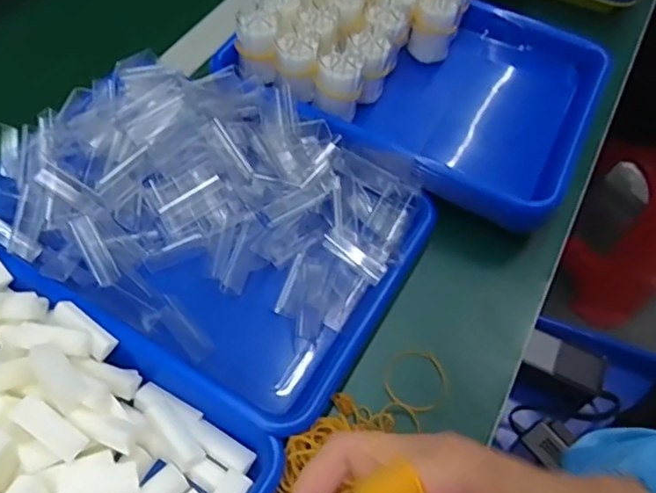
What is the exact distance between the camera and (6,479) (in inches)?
13.22

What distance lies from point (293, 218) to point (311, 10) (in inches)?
7.95

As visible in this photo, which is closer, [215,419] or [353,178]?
[215,419]

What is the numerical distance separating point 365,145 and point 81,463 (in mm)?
324

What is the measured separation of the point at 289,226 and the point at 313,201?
0.094 feet

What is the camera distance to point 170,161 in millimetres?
487

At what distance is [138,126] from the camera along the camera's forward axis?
48.7cm

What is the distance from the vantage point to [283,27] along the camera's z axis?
1.694 ft

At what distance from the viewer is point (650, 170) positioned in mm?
1178

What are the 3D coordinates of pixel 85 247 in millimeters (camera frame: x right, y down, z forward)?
(-184, 1, 433)

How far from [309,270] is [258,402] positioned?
0.377ft

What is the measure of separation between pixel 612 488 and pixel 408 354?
0.592 ft

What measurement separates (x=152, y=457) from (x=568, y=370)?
52.3cm

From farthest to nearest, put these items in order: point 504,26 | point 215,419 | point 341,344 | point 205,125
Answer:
point 504,26, point 205,125, point 341,344, point 215,419

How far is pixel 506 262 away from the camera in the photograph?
0.520 metres

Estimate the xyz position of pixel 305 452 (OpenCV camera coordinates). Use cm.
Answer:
(-1.5, 13.1, 37.1)

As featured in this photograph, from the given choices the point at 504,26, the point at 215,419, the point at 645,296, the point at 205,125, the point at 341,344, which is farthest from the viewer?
the point at 645,296

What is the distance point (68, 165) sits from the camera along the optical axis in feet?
1.560

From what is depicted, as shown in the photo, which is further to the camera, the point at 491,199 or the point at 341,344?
the point at 491,199

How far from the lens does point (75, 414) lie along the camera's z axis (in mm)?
341

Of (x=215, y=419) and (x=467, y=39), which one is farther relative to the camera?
(x=467, y=39)

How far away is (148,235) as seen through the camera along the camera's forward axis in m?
0.461

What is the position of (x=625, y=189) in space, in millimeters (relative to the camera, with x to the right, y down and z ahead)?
(780, -150, 1594)
